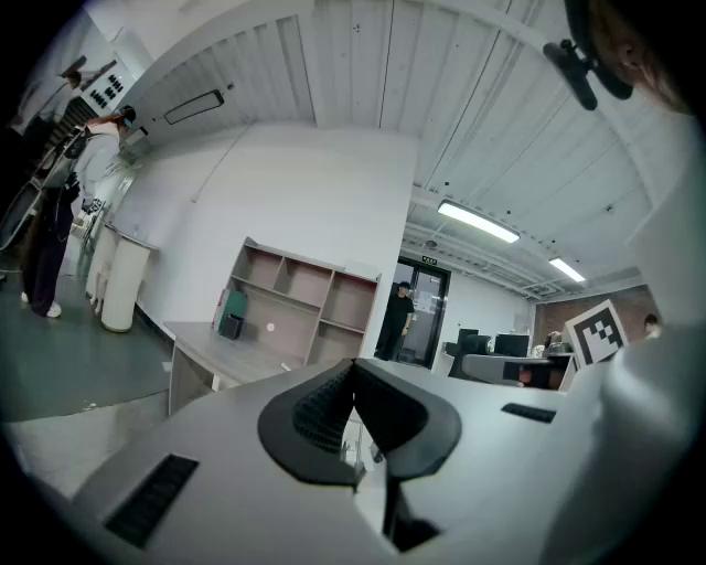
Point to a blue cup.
The camera can't see the blue cup from here.
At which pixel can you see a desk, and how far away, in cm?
[211, 354], 52.9 centimetres
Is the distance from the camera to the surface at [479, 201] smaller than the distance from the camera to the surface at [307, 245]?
No
